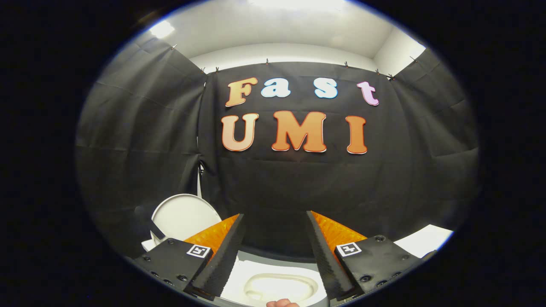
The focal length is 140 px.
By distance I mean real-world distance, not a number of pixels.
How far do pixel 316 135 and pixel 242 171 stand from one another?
648 millimetres

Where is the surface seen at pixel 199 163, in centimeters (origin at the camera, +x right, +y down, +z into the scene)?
(-71.6, 7.7, 113.4)

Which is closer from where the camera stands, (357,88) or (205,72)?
(357,88)

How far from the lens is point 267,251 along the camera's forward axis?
100.2cm

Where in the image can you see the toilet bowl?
(279, 288)

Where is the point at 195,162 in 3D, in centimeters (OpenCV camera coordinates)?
(-72.9, 6.5, 107.0)

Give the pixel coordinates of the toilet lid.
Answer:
(183,215)

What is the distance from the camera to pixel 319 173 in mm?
919

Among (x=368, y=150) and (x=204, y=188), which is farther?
(x=204, y=188)

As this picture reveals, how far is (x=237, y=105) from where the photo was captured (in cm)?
108.7

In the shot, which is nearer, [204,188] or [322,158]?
[322,158]

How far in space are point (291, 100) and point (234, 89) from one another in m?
0.565

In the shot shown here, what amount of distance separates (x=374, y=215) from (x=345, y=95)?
1.130 m

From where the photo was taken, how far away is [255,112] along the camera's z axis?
3.425ft

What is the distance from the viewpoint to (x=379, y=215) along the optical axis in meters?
0.779

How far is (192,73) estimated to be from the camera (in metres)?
0.866

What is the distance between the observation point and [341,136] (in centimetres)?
89.3

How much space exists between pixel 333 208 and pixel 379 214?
44.1 centimetres

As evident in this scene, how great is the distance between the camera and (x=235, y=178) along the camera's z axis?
108.6 cm
